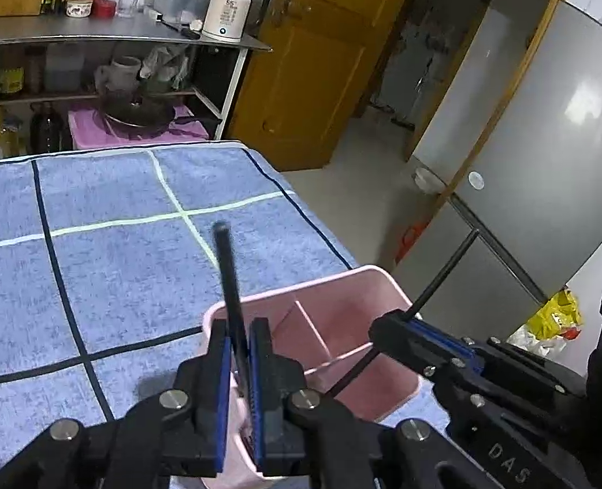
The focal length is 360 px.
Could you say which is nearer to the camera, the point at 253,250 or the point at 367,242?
the point at 253,250

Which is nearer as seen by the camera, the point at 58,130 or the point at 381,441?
the point at 381,441

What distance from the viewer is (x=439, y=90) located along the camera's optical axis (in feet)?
8.726

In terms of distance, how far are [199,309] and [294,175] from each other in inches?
68.89

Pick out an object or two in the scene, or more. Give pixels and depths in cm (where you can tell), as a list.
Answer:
- steel counter (105, 31): 84.0 cm
- white kettle (227, 13): 100.8 cm
- grey refrigerator (562, 141)
- open wooden door (348, 13): 141.1 cm

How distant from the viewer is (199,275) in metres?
0.365

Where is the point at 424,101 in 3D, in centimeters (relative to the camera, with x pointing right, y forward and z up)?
(143.3, 360.0, 155.9)

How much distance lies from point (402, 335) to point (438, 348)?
0.76 inches

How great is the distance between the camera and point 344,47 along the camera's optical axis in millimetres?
1558

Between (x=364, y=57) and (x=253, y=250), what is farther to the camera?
(x=364, y=57)

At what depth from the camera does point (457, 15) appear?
261.7 centimetres

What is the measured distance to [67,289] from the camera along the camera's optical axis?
0.915ft

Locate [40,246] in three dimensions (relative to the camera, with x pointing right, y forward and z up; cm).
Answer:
(-26.5, 29.5, -0.4)

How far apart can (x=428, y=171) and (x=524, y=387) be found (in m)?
2.949

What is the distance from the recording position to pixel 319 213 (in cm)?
185.5

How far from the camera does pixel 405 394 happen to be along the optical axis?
0.240m

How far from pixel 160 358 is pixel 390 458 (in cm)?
26.0

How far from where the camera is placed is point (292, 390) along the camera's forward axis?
0.089m
